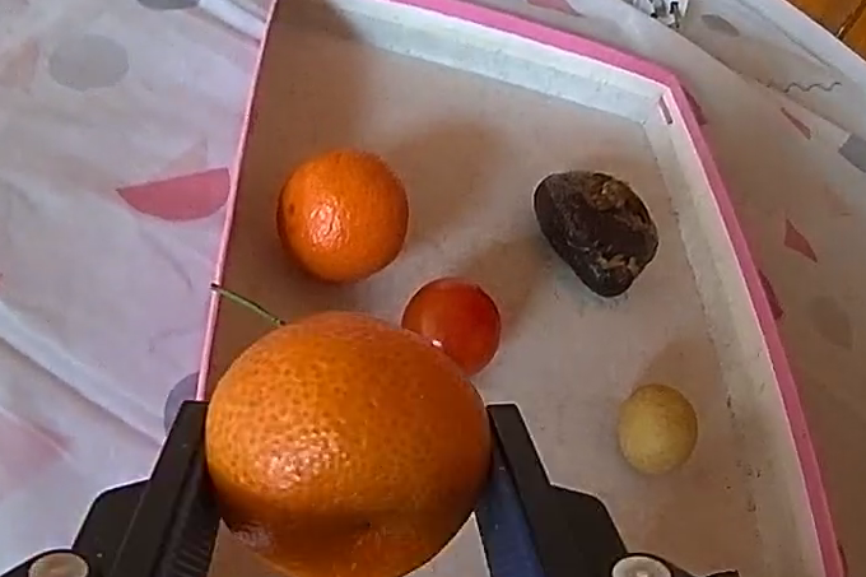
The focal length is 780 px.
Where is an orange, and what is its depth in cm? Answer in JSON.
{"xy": [347, 446], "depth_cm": 9.2}
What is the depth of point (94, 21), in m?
0.29
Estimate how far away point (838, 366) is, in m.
0.29
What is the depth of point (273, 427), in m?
0.09
